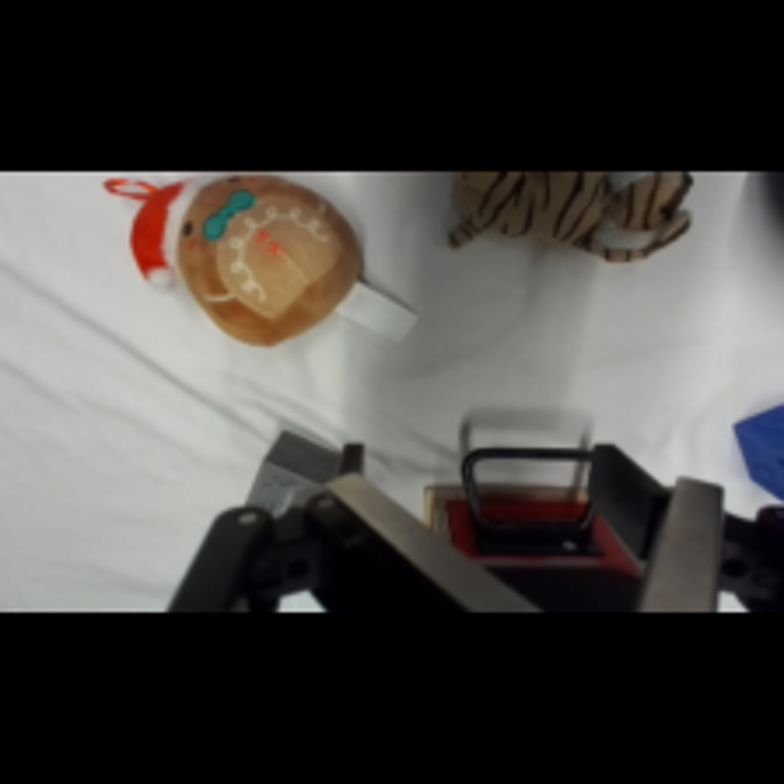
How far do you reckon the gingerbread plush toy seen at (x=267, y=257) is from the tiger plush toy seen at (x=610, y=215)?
8 inches

